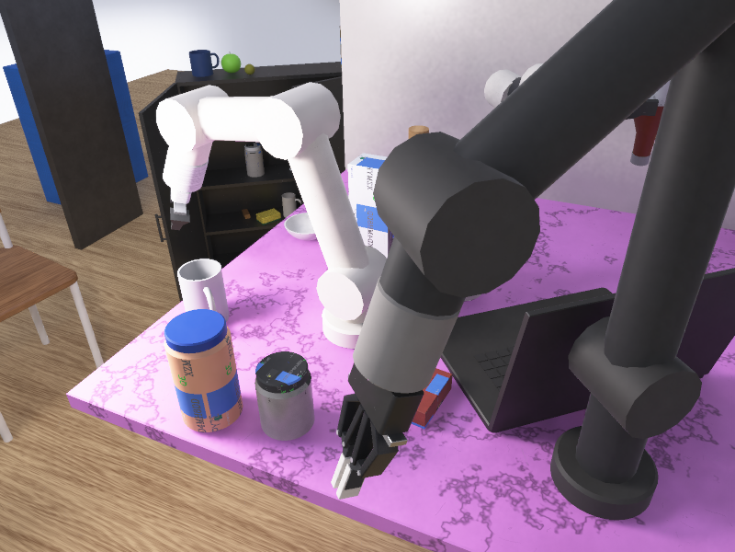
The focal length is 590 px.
[INFO] depth excess of the mug at x=203, y=289 over the jar at x=284, y=396: 20.5 cm
[INFO] the point at x=729, y=312 depth (from camera): 74.6 cm
[INFO] the point at x=440, y=153 distance from viewpoint: 40.7 cm
[INFO] far object the point at x=258, y=544 vs the point at x=398, y=410: the point at x=258, y=544
[INFO] the point at x=614, y=112 camera range: 39.3 cm
[INFO] depth of the point at x=570, y=76: 38.8 cm
